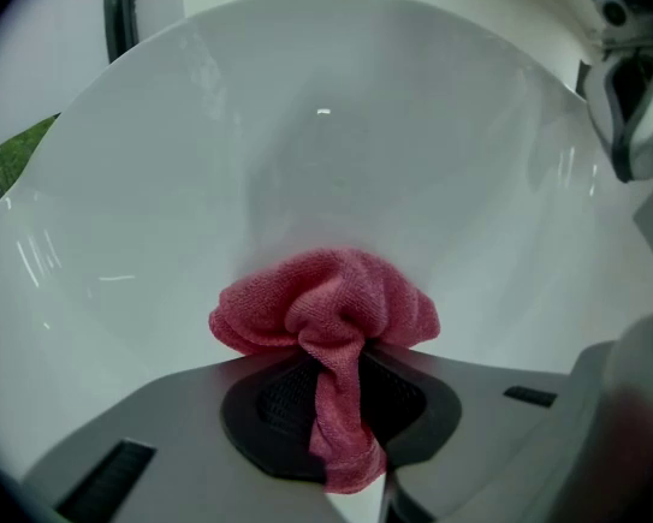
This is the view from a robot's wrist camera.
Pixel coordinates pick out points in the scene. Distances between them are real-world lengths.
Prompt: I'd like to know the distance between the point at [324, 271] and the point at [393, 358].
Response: 2.1 inches

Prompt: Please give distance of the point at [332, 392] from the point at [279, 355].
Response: 1.6 inches

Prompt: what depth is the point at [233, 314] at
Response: 3.7 inches

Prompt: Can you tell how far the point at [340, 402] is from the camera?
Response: 3.6 inches

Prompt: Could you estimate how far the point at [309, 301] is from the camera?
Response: 3.3 inches

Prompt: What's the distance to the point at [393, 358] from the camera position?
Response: 3.0 inches

